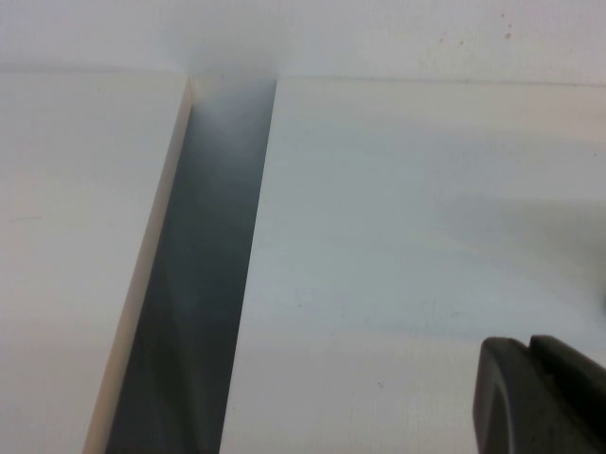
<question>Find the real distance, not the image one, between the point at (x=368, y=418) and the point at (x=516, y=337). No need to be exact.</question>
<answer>About 103 mm.</answer>
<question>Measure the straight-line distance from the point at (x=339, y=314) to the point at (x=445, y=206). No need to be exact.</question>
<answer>Around 137 mm.</answer>
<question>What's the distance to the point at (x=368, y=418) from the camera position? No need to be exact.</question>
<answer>The point at (x=368, y=418) sits about 277 mm away.</answer>
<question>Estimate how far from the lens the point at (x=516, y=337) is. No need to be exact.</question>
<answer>Roughly 321 mm.</answer>
